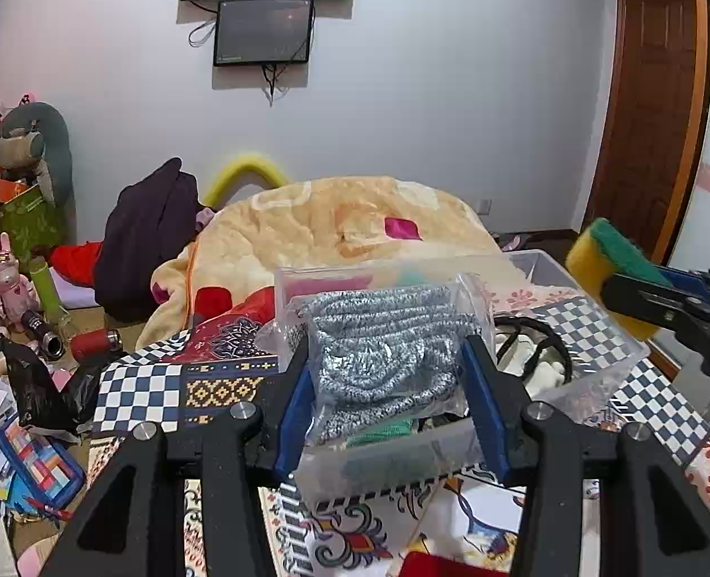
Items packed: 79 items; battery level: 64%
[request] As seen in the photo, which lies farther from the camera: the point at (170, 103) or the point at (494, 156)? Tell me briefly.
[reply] The point at (494, 156), I'd say.
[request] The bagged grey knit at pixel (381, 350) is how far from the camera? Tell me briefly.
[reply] 0.13 m from the camera.
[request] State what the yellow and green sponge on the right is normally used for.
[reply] It is normally used for scrubbing and washing dishes or surfaces.
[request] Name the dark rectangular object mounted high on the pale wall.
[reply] A wall-mounted screen
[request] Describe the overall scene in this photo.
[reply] A black and blue gripper holds a clear plastic bag with a grey knitted item inside, above a translucent bin on a patterned cloth. Behind it are a rumpled yellowish blanket and a pale wall with a screen mounted on it. Assorted items are cluttered on the left, and a brown wooden door stands on the right.
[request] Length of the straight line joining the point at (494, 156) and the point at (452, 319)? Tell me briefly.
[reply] ~1.90 m
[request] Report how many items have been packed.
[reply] 79 items
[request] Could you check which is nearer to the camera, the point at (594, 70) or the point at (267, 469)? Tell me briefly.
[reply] That would be the point at (267, 469).
